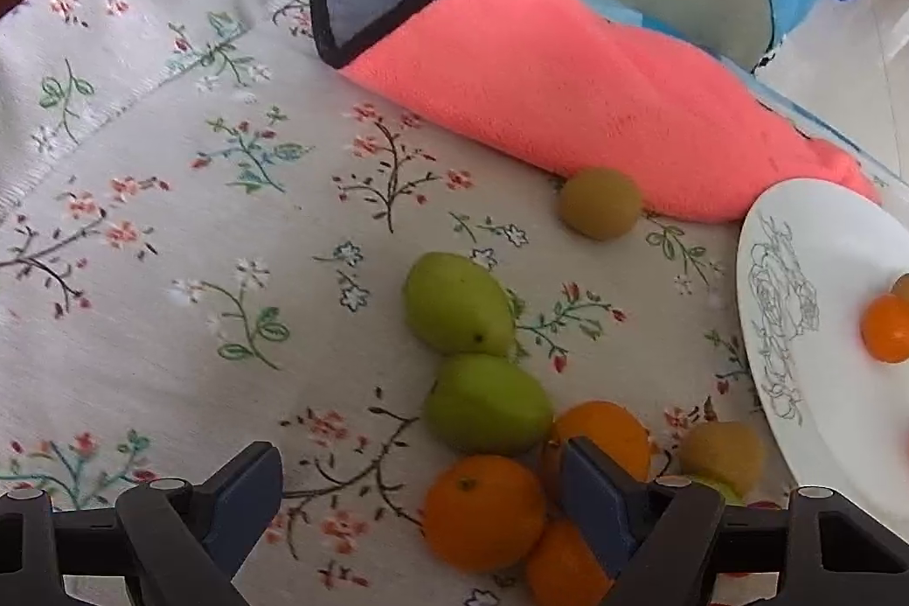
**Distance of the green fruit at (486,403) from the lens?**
The depth of the green fruit at (486,403) is 173 millimeters.

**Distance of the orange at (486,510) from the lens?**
The depth of the orange at (486,510) is 157 millimeters.

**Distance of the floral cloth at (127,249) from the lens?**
The depth of the floral cloth at (127,249) is 193 millimeters.

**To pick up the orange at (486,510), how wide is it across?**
Width-wise, the orange at (486,510) comes in at 32 millimeters.

